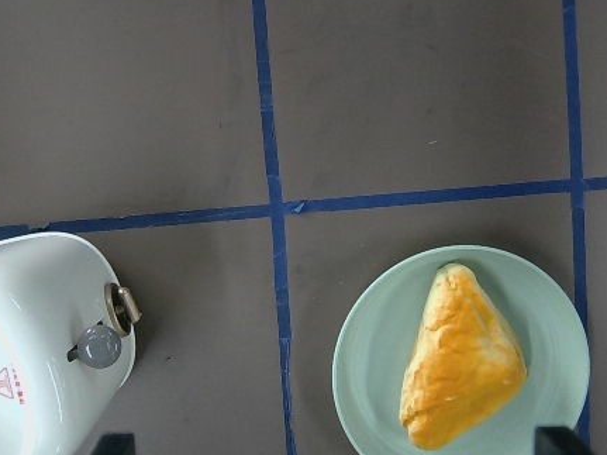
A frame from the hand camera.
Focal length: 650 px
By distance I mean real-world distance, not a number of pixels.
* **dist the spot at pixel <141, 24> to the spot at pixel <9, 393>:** 28.0 cm
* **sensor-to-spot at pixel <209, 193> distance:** 50.4 cm
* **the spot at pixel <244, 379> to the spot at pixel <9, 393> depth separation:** 17.8 cm
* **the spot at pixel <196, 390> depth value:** 52.3 cm
